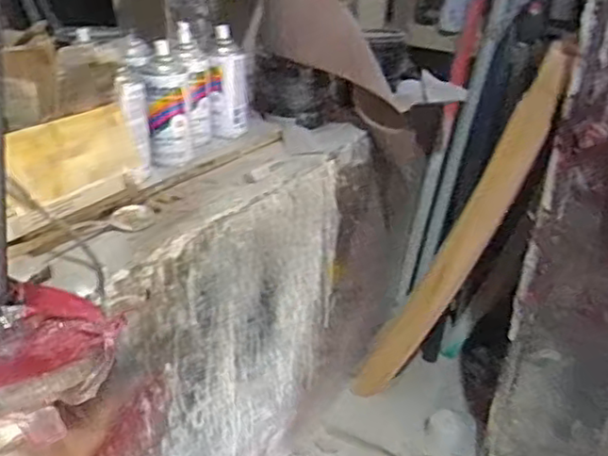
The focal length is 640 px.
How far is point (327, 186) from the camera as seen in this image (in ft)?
3.332

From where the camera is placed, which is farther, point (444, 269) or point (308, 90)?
point (444, 269)

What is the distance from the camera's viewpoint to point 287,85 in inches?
42.93

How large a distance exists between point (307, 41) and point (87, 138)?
0.475m

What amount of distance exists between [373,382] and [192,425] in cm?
54.9

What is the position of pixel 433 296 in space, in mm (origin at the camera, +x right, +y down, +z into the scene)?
(251, 135, 1245)

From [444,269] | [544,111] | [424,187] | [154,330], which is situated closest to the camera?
[154,330]

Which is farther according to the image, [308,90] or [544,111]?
[308,90]

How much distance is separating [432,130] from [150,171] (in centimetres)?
74.0

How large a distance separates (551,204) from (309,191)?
354 millimetres

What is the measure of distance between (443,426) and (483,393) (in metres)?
0.312

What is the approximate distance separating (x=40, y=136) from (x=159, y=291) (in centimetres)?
19.9

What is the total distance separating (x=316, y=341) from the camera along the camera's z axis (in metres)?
1.153

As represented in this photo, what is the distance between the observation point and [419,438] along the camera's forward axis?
122.8 cm

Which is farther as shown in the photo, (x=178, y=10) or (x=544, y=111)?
(x=178, y=10)

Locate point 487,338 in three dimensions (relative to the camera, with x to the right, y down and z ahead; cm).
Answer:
(41.4, 25.1, 143.0)

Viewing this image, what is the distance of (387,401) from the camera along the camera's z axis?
1.282 meters

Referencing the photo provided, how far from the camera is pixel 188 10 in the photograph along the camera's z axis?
105.7cm

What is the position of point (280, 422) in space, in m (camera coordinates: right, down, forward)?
(-0.041, 0.341, 1.096)

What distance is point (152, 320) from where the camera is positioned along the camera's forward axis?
702 mm

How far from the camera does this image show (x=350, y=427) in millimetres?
1240

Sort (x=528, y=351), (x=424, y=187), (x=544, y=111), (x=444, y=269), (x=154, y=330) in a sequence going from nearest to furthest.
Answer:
(x=154, y=330) → (x=544, y=111) → (x=528, y=351) → (x=444, y=269) → (x=424, y=187)

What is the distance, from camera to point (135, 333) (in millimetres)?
679
